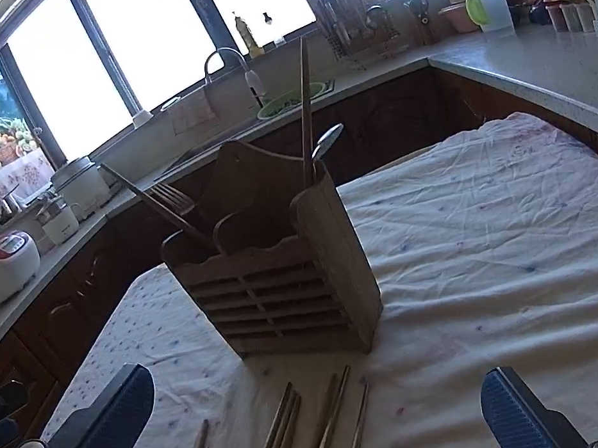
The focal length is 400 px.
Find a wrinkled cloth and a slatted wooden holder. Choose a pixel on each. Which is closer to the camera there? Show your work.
Wrinkled cloth: at (511, 248), depth ~ 32.9 cm
Slatted wooden holder: at (290, 280), depth ~ 28.9 cm
Depths: 28.9 < 32.9
Answer: slatted wooden holder
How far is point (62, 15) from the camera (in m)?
1.70
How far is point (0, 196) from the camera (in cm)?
163.1
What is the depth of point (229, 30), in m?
1.79
